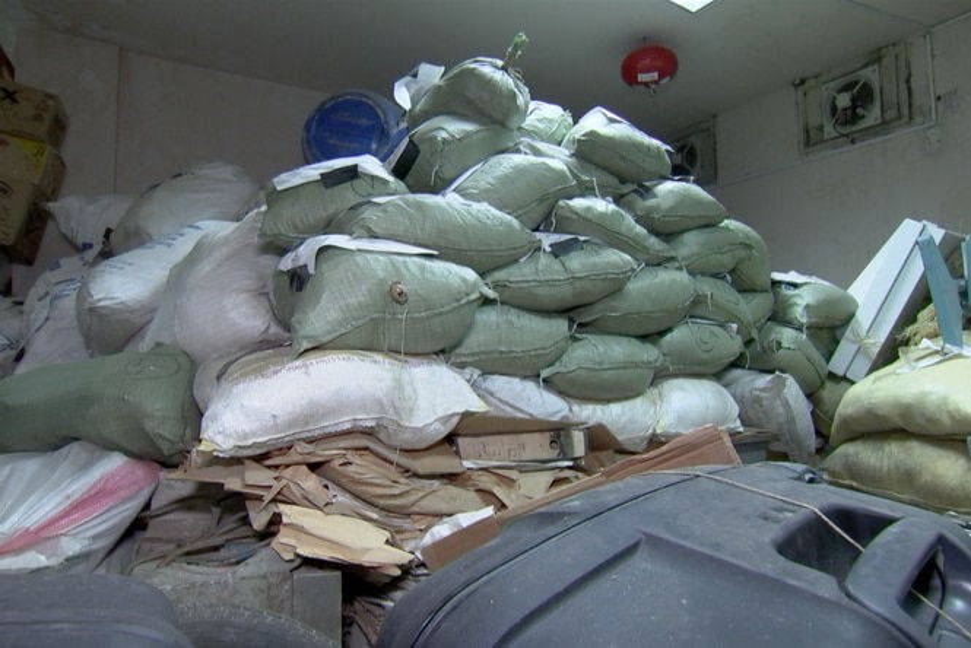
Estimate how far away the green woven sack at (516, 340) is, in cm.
142.5
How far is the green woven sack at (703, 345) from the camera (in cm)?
180.0
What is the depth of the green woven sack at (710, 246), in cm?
188.7
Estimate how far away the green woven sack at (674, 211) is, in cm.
182.1
